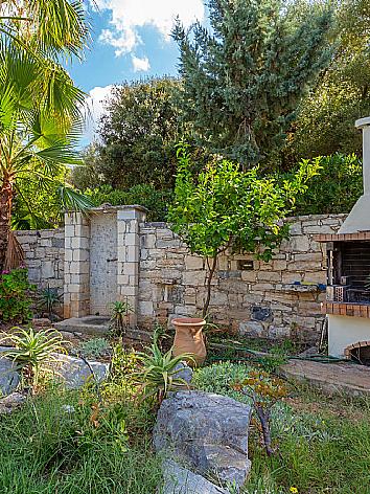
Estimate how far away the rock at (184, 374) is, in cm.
278.1
